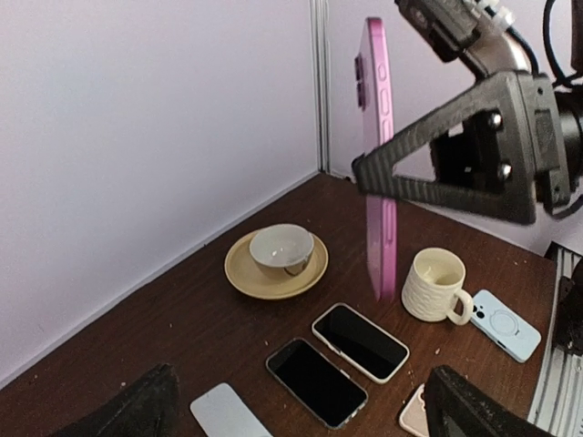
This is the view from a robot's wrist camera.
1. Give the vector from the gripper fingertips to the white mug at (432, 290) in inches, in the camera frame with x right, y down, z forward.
(7.9, 1.7, 13.4)
